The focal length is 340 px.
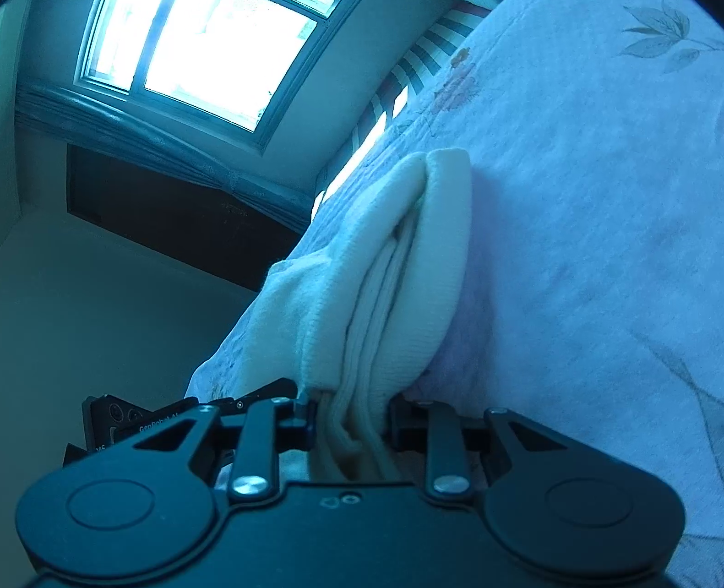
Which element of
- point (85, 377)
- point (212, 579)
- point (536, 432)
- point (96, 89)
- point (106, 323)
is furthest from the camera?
point (106, 323)

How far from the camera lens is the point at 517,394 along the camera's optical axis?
0.124 m

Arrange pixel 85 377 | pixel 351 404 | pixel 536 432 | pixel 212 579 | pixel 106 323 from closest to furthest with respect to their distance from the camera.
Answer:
1. pixel 212 579
2. pixel 536 432
3. pixel 351 404
4. pixel 85 377
5. pixel 106 323

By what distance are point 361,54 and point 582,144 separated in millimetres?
1767

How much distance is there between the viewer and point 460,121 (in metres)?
0.234

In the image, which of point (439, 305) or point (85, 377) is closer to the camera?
point (439, 305)

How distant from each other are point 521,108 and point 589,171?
8.0 centimetres

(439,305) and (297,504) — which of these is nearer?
(297,504)

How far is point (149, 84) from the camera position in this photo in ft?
5.020

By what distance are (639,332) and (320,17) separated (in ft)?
6.288

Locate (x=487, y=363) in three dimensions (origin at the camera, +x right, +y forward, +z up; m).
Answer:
(0.056, 0.143, -0.030)

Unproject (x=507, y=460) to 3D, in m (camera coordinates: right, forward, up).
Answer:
(0.033, 0.065, -0.037)

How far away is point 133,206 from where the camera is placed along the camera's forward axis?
2.077m

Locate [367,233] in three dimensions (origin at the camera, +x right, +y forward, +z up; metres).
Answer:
(0.002, 0.136, 0.024)

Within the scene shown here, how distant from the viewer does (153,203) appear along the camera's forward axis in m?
2.081

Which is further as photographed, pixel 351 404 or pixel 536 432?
pixel 351 404

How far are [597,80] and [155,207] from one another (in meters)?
2.611

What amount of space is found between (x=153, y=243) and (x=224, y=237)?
680 mm

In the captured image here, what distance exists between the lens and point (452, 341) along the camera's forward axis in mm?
165

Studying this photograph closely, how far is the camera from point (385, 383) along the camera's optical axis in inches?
4.74

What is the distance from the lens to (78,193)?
6.288 ft

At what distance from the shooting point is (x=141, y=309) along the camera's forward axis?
224.0 centimetres

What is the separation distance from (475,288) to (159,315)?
269.2 centimetres
